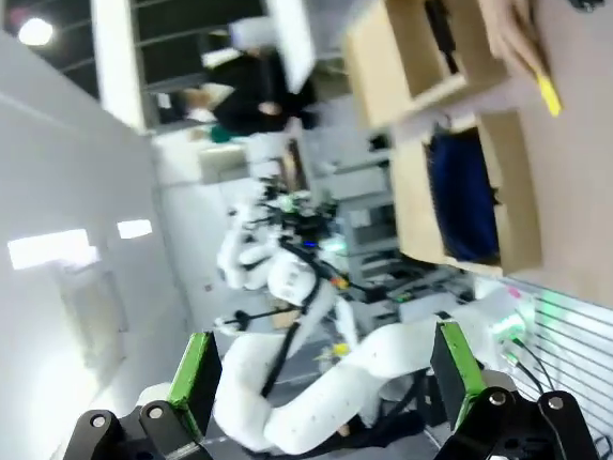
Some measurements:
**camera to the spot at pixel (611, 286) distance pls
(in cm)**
40.3 centimeters from the camera.

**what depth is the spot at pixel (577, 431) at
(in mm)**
I'd estimate 74 millimeters.

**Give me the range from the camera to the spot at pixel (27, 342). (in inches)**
It's 64.5 inches away.

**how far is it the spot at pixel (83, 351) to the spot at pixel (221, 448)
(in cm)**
~242.3 centimeters

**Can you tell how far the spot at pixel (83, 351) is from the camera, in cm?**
It's 225.7 centimeters away.

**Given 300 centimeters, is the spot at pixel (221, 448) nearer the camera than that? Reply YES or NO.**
NO

